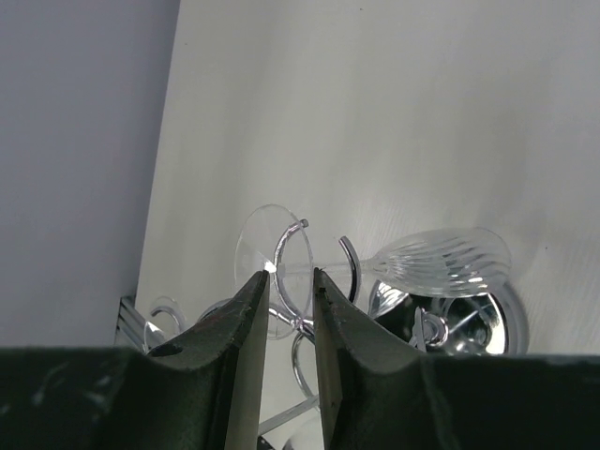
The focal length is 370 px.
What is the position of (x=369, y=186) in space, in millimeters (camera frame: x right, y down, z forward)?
(77, -47, 407)

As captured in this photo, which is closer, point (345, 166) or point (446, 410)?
point (446, 410)

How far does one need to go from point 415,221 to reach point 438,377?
1.168 feet

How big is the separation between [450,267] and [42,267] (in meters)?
0.725

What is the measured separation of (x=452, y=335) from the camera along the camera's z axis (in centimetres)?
33.2

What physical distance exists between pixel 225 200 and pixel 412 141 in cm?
31.2

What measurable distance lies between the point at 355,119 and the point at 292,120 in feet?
0.329

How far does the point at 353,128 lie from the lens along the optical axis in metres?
0.421

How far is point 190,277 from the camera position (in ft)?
2.105

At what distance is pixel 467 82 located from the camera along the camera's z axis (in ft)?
1.111

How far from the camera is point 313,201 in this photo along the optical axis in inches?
18.12

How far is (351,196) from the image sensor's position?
16.67 inches

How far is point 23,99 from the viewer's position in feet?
1.966

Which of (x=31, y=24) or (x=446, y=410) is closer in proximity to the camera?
(x=446, y=410)

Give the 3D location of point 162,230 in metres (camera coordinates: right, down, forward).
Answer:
(-0.264, 0.004, 0.705)

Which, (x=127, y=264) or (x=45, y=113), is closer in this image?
(x=45, y=113)

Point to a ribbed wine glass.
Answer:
(445, 262)

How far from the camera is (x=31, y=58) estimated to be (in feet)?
1.935
